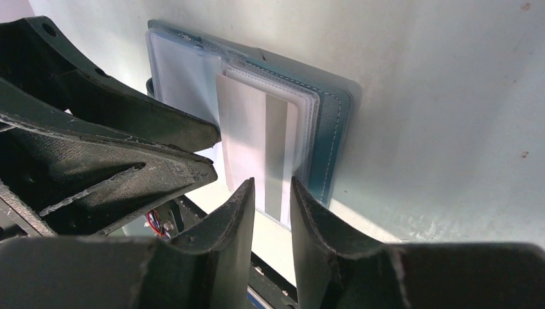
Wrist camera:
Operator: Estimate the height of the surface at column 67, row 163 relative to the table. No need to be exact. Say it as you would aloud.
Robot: Three inches
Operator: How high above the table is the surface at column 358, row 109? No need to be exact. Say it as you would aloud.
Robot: Zero inches
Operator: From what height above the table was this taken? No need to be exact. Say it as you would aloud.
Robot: Four inches
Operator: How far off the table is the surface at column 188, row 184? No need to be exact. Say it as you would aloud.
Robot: Two inches
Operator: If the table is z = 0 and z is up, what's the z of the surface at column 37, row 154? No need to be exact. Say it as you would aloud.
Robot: Four inches
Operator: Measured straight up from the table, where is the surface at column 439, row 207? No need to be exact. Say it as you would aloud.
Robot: Zero inches
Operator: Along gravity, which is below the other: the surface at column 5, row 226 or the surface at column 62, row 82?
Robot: The surface at column 62, row 82
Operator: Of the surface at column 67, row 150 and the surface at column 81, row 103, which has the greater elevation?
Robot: The surface at column 67, row 150
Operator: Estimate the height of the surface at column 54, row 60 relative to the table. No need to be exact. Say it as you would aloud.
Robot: Three inches
